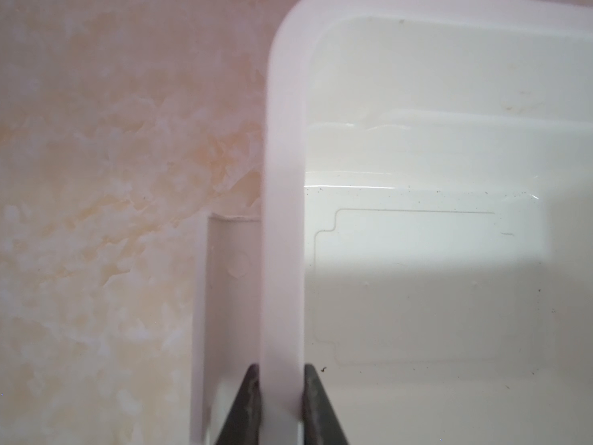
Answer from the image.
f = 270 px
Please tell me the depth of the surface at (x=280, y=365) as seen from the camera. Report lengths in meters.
approx. 0.081 metres
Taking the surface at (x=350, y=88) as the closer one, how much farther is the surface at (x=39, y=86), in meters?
approx. 0.111 metres
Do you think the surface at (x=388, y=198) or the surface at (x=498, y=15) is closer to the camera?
the surface at (x=498, y=15)
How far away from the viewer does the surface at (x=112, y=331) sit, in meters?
approx. 0.230 metres
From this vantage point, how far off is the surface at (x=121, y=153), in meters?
approx. 0.242 metres
